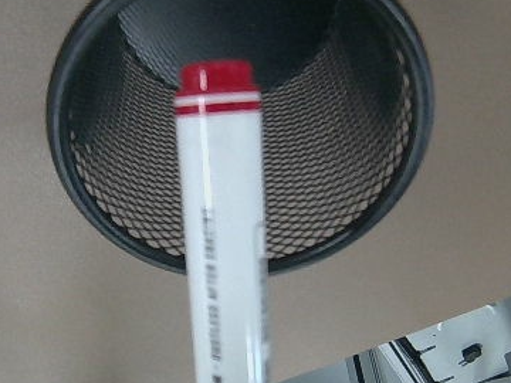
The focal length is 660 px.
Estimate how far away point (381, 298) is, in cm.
34.5
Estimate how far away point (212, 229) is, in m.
0.104
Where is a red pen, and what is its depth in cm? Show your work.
Position in the image: (229, 342)
Opposite edges: (193, 344), (266, 341)
Span in pixels = √((266 − 193)² + (344 − 341)²) = 73 px
Real span ≈ 1.2 cm
Depth = focal length × real span / span in pixels = 660 × 1.2 / 73 = 10.8 cm
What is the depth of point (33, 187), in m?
0.296
